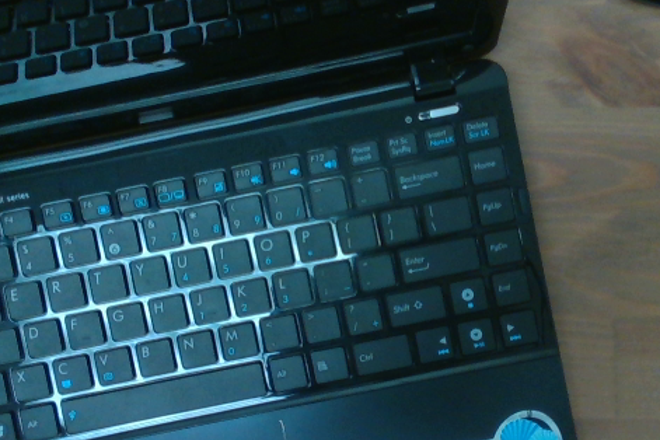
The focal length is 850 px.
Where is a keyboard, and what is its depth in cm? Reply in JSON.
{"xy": [219, 292], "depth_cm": 37.1}
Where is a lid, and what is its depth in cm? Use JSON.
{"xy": [177, 11], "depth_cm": 38.4}
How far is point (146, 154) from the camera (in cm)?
37.6
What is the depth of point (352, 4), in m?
0.378
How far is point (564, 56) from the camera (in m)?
0.394
